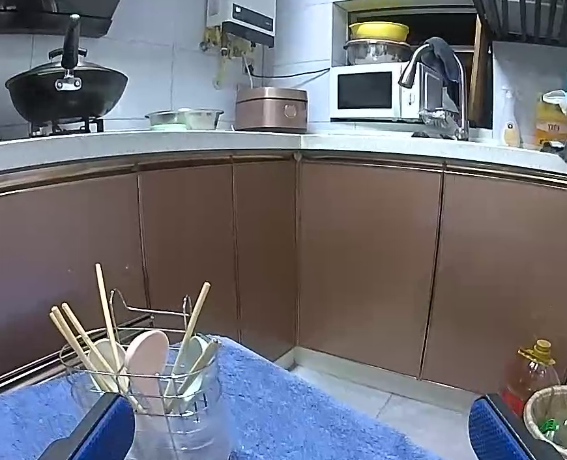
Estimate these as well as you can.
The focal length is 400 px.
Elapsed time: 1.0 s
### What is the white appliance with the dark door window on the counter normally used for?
It is normally used for heating up food.

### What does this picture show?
It shows a kitchen with brown cabinets and a light countertop, with a wire holder of utensils on a blue textured cloth in the foreground.

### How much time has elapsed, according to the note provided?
1.0 s

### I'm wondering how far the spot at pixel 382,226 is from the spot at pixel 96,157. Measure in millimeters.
~769 millimeters

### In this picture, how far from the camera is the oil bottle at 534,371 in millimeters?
~775 millimeters

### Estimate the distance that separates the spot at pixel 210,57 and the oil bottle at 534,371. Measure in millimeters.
~1606 millimeters

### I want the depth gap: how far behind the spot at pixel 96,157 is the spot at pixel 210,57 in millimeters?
~925 millimeters

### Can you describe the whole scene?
A kitchen counter runs around a corner above brown cabinets, holding a dark wok, a metal bowl, a brownish-pink appliance, a microwave and a faucet. In front, a wire holder with chopsticks and spoons stands on a blue fuzzy surface. Blue-padded gripper fingers reach in at the bottom, and a bottle with a yellow cap stands at the lower right.

